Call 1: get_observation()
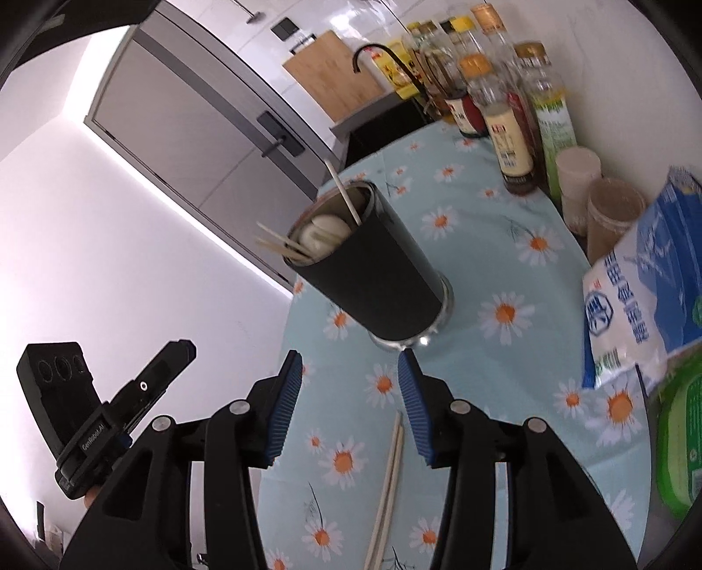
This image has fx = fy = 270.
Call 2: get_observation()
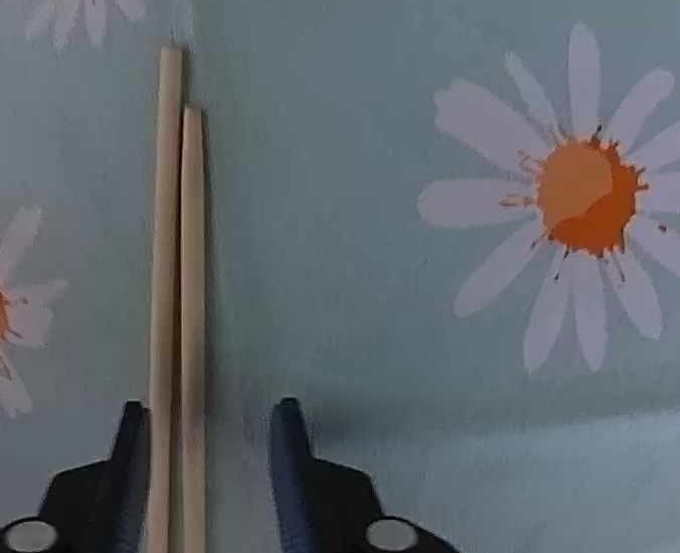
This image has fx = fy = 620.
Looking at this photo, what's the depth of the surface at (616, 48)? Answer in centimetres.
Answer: 11.8
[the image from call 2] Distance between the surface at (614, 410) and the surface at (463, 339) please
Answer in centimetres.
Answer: 3.7
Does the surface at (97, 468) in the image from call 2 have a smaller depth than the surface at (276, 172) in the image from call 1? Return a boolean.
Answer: true
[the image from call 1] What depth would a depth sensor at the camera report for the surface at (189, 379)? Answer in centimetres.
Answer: 122.9
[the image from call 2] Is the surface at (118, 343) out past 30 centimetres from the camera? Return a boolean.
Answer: false
